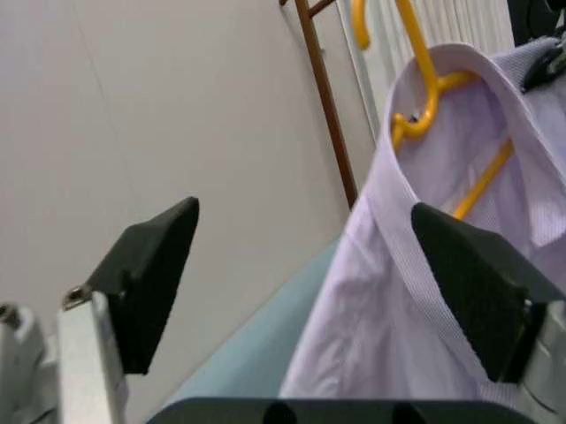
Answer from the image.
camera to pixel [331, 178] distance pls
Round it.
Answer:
around 112 cm
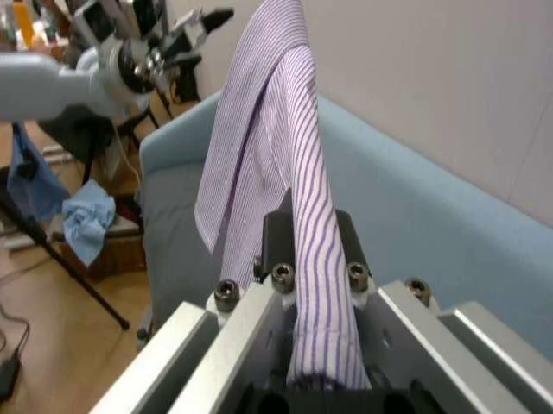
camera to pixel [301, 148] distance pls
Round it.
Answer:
around 13 cm
